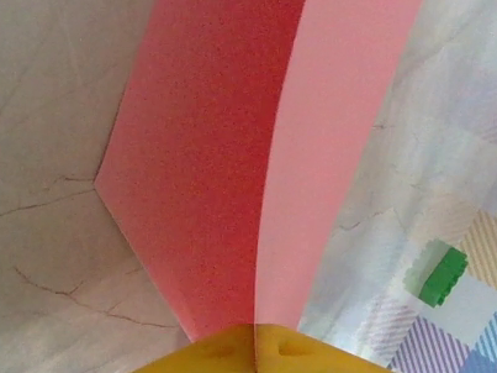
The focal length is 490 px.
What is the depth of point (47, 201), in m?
0.08
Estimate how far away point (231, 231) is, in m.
0.08
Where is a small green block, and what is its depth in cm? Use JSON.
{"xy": [448, 271], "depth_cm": 52.9}
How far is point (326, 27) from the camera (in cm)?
13.0
